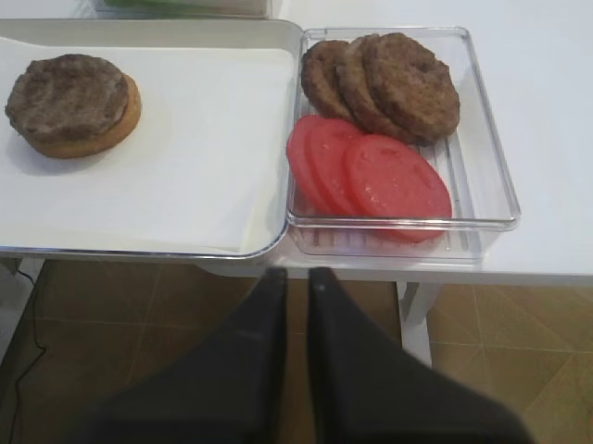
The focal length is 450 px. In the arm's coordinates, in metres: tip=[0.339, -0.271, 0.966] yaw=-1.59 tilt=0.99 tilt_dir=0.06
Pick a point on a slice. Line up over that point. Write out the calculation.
Slice: pixel (394, 184)
Where the gripper would land: (328, 412)
Gap right in the image ≈ 0.049 m
Gap up in the image ≈ 0.134 m
Image right, in the arm's axes = (cos(yaw), sin(yaw)) = (cos(-1.59), sin(-1.59)) = (-0.019, -1.000)
Image up, in the arm's axes = (-sin(yaw), cos(yaw)) = (1.000, -0.019)
Move = gap right · image right + gap up · image up = 0.049 · (-0.019, -1.000) + 0.134 · (1.000, -0.019) = (0.133, -0.052) m
New position = tip + move = (0.339, -0.271) + (0.133, -0.052) = (0.472, -0.323) m
Distance to move = √(0.133² + (-0.052)²) = 0.143 m
Lined up to begin with (within 0.02 m)? 0.143 ≥ 0.02, so no
